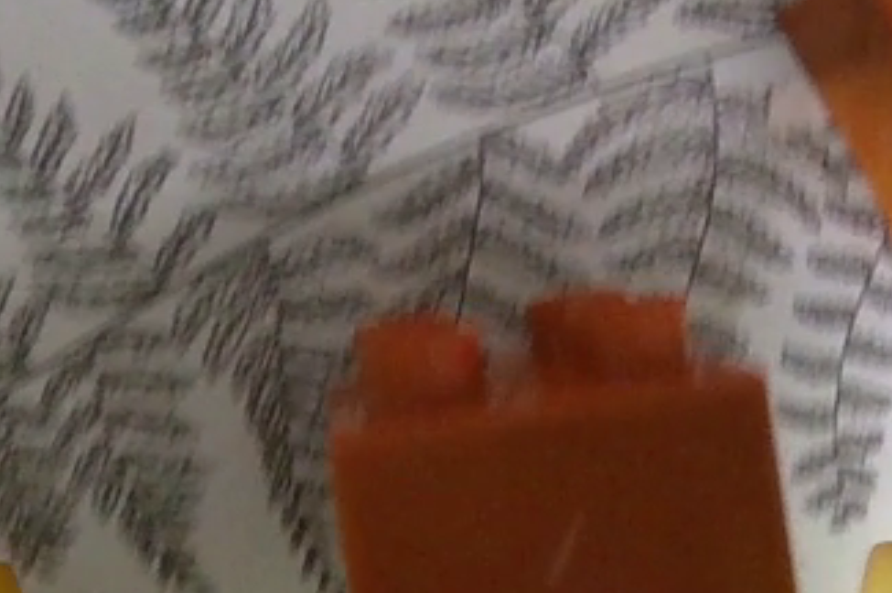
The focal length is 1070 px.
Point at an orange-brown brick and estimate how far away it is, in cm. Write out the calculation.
Location: (564, 503)
Opposite edges: (339, 522), (779, 458)
Size in pixels = √((779 - 339)² + (522 - 458)²) = 445 px
Actual size ≈ 3.1 cm
Distance from the camera = focal length · actual size / size in pixels = 1070 · 3.1 / 445 = 7.5 cm
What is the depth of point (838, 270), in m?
0.108
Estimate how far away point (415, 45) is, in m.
0.105
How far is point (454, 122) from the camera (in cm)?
10.5
